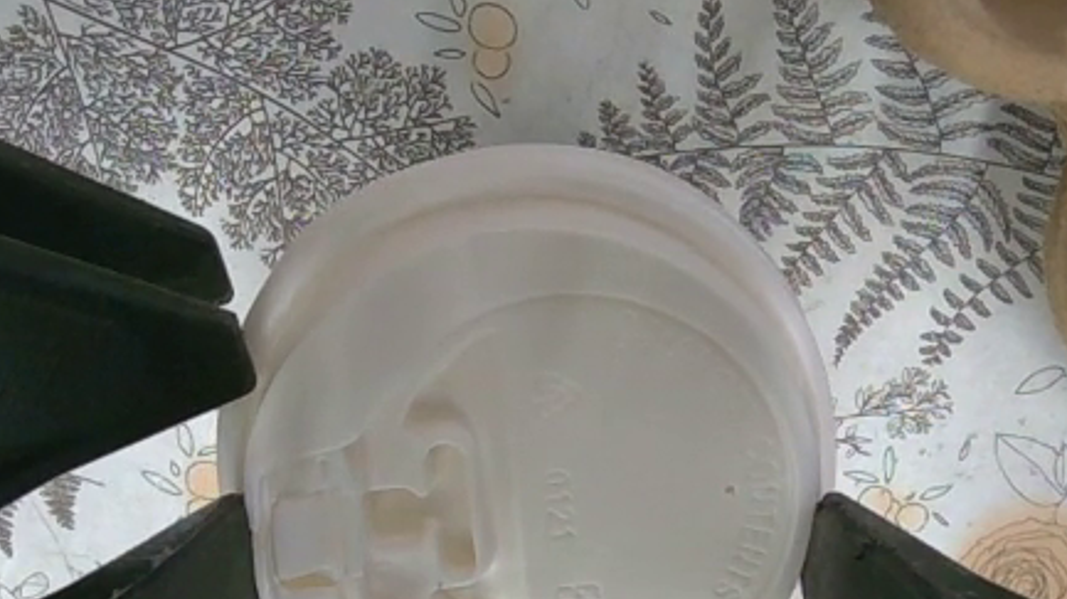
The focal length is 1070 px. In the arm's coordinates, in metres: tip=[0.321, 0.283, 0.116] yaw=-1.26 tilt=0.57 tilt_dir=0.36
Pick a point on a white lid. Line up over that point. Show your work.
White lid: pixel (523, 442)
Going straight down, the gripper lands at: (531, 512)
Gap right in the picture ≈ -0.001 m
Gap up in the picture ≈ 0.013 m
Picture right, in the arm's axes = (cos(yaw), sin(yaw)) = (cos(-1.26), sin(-1.26)) = (0.306, -0.952)
Picture up, in the arm's axes = (-sin(yaw), cos(yaw)) = (0.952, 0.306)
Move = gap right × picture right + gap up × picture up = -0.001 × (0.306, -0.952) + 0.013 × (0.952, 0.306) = (0.012, 0.005) m
Target = tip + move = (0.321, 0.283) + (0.012, 0.005) = (0.333, 0.288) m
Distance to move = √(0.012² + 0.005²) = 0.013 m
Lined up before the move (within 0.02 m)? 0.013 < 0.02, so yes
